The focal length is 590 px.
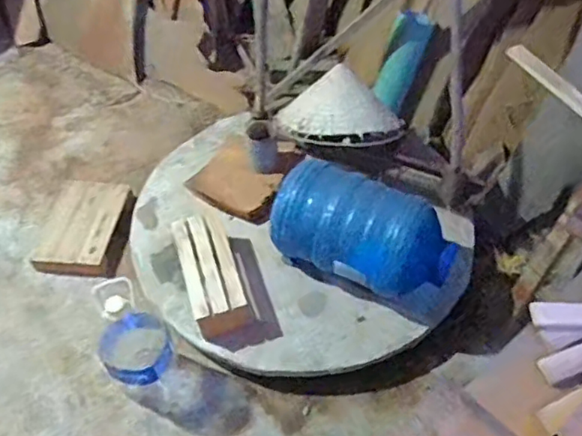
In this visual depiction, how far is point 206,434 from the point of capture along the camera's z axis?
1436 mm

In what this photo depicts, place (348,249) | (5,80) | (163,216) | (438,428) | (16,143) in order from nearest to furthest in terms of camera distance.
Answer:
(438,428)
(348,249)
(163,216)
(16,143)
(5,80)

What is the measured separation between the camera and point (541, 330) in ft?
2.792

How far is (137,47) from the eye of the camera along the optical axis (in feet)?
7.363

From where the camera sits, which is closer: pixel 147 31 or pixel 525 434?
pixel 525 434

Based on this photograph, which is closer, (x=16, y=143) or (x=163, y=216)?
(x=163, y=216)

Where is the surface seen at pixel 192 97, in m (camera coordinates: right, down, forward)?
(-0.359, -0.440, 2.162)

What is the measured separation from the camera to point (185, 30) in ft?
7.097

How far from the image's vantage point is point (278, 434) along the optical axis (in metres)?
1.422

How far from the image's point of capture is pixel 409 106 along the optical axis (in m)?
1.845

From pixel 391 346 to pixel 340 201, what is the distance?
1.288ft

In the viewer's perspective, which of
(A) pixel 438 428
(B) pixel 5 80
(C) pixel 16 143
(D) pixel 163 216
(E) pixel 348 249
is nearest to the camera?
(A) pixel 438 428

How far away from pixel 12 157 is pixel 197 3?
0.837 metres

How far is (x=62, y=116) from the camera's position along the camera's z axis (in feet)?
7.095

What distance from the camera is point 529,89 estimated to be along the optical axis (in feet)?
5.221

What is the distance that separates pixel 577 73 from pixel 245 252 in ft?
3.453

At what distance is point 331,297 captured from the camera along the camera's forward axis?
5.051ft

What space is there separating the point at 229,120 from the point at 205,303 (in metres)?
0.842

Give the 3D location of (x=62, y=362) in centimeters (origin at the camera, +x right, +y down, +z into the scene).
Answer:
(-59.4, 37.6, 156.3)

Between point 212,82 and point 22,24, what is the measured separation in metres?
0.849

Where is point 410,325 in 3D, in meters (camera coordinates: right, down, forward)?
(0.306, 0.275, 1.482)

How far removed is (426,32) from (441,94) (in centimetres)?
19.2

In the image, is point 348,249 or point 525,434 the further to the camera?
point 348,249
